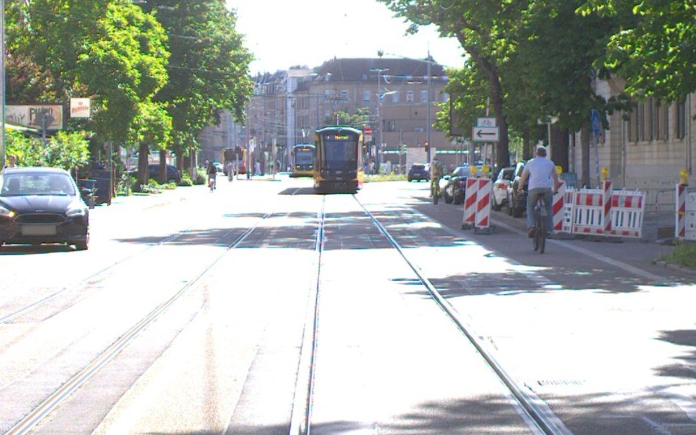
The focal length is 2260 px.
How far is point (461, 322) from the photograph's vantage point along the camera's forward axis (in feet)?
71.3

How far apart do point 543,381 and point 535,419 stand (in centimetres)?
235

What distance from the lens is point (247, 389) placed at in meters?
15.3

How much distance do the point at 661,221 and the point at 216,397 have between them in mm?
33848

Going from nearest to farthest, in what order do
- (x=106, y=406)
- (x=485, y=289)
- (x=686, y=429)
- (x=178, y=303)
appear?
(x=686, y=429)
(x=106, y=406)
(x=178, y=303)
(x=485, y=289)

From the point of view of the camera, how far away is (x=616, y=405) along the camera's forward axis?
47.5ft

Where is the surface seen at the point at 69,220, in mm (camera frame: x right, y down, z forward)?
(-4892, 63, 39757)

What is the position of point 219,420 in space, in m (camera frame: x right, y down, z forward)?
(-0.77, 1.20, 13.47)

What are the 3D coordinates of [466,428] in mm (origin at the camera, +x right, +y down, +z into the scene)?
(695, 1221, 13230)

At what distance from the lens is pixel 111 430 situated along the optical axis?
42.7 ft

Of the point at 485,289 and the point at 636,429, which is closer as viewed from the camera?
the point at 636,429

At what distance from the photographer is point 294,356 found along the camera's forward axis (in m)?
18.1

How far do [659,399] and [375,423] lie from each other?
242 cm

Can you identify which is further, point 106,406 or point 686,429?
point 106,406

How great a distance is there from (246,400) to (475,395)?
1550mm

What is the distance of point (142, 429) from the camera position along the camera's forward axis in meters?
13.0

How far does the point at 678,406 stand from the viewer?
14.4m

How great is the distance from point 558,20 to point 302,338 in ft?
115

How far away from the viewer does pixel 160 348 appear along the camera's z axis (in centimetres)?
1871

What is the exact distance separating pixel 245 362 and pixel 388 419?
4092 mm

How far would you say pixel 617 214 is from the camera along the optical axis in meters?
48.9

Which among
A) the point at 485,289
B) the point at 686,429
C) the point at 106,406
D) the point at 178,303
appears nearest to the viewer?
the point at 686,429

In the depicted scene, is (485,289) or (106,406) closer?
(106,406)
